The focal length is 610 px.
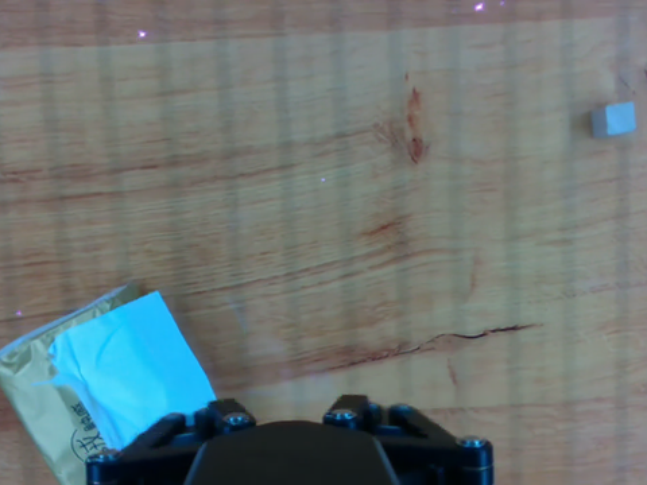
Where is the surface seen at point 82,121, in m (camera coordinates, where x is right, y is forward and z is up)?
(-0.168, 0.419, 0.084)

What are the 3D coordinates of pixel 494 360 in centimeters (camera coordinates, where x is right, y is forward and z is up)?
(12.6, 45.7, -8.7)

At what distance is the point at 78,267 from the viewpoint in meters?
0.43

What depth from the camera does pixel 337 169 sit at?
436 mm

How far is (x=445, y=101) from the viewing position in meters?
0.44

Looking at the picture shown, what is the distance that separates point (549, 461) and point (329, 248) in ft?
0.76

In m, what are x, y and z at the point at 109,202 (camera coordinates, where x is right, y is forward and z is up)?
(-0.151, 0.425, 0.028)

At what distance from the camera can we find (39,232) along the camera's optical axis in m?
0.42

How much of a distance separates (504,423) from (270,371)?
18.0 centimetres

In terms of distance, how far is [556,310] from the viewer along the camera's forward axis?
1.499 ft

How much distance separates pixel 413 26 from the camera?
0.43 metres

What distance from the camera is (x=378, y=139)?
0.44 meters

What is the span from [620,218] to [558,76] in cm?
11.2

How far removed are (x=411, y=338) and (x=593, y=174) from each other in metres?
0.18

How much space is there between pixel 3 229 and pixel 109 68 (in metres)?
0.14

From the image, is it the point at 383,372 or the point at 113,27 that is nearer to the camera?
the point at 113,27

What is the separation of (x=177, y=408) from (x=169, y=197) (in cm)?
14.6

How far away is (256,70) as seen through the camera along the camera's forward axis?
42.5cm

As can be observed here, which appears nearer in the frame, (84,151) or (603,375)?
(84,151)

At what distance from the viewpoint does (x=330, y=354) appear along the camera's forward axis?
448mm

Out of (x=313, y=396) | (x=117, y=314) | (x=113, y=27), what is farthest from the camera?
(x=313, y=396)

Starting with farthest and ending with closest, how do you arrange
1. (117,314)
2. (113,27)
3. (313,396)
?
(313,396) > (113,27) > (117,314)
